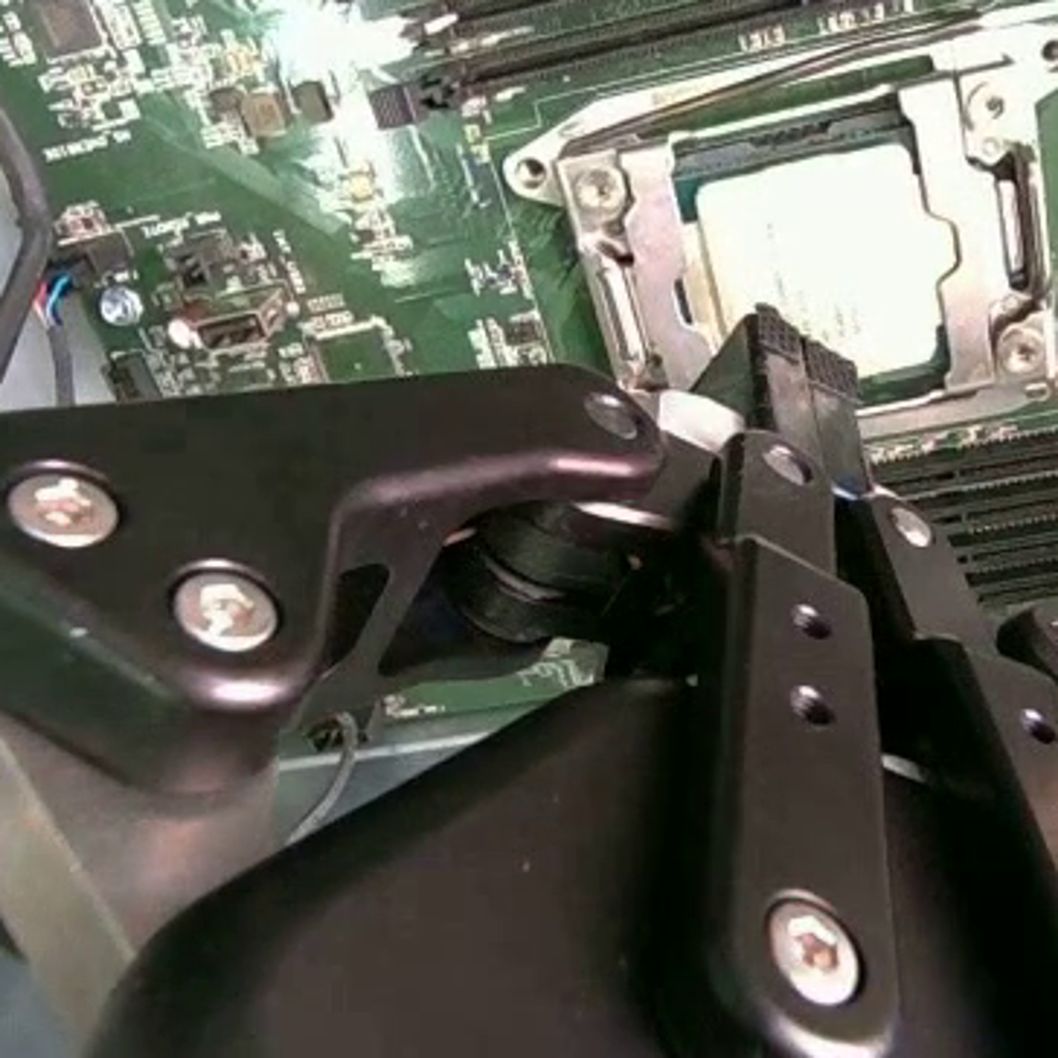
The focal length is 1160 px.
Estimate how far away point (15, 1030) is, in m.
0.218
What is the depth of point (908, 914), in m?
0.082
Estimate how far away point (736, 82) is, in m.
0.179
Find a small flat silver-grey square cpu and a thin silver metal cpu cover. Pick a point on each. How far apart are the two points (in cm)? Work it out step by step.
Small flat silver-grey square cpu: pixel (821, 236), depth ≈ 20.4 cm
Thin silver metal cpu cover: pixel (643, 277), depth ≈ 21.0 cm
Difference in the image plane ≈ 3.2 cm
Depth difference = 21.0 - 20.4 = 0.6 cm
Straight-line distance = √(difference in the image plane² + depth difference²) = √(3.2² + 0.6²) = 3.3 cm
